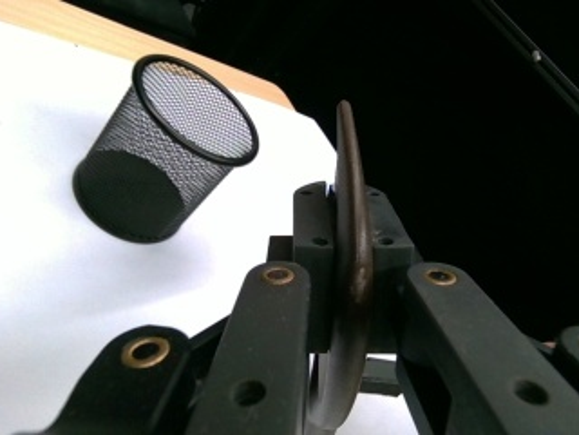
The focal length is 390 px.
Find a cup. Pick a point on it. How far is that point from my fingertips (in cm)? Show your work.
Where the fingertips would meet: at (345, 224), depth ≈ 11.2 cm
Cup: at (163, 149), depth ≈ 22.4 cm
Forward = object depth - fingertip depth = 22.4 - 11.2 = 11.2 cm
Right of the fingertips ≈ -9.4 cm
Down from the fingertips ≈ -4.1 cm
Straight-line distance = √(forward² + right² + down²) = √(11.2² + (-9.4)² + (-4.1)²) = 15.2 cm
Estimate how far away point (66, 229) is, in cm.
24.5
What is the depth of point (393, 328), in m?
0.085
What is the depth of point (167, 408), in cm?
5.0
